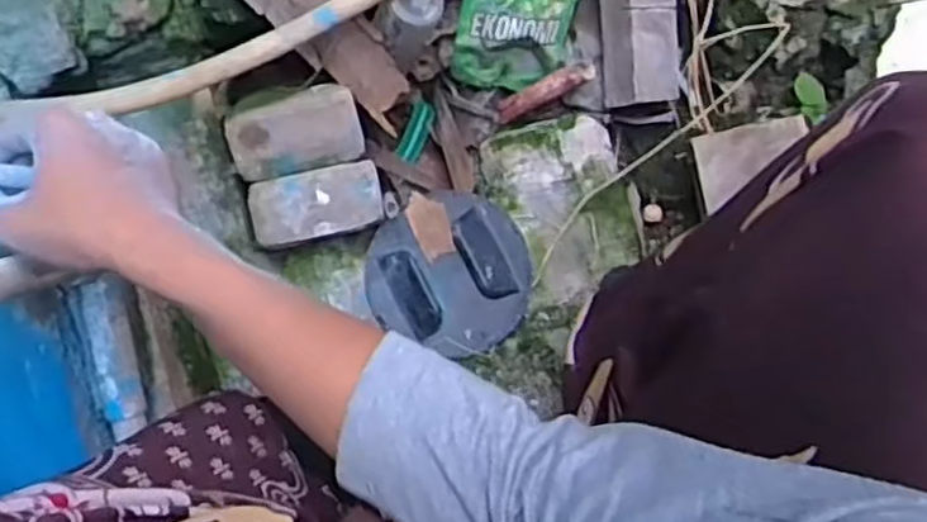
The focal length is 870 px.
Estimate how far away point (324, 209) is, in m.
0.71
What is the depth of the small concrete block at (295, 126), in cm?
72.4
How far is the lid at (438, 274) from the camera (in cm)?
75.2
